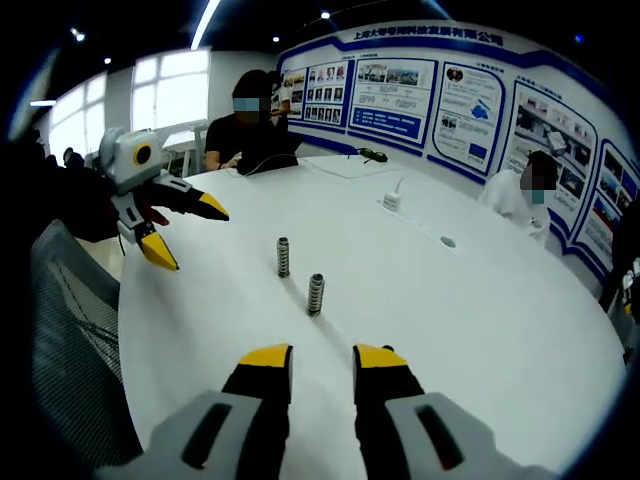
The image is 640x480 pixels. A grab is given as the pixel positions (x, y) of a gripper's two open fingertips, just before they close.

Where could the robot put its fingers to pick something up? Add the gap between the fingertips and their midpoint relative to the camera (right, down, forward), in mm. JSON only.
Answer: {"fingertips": [[301, 296], [328, 297]], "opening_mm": 29, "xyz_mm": [-9, 54, 222]}

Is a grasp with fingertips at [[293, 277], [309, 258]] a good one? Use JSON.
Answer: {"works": false, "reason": "misses"}

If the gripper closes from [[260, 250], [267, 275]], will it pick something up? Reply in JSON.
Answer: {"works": false, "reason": "misses"}

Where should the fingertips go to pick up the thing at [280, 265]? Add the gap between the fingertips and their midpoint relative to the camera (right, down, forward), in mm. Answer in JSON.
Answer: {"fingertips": [[273, 267], [291, 251]], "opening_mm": 41, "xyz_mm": [-52, 16, 267]}

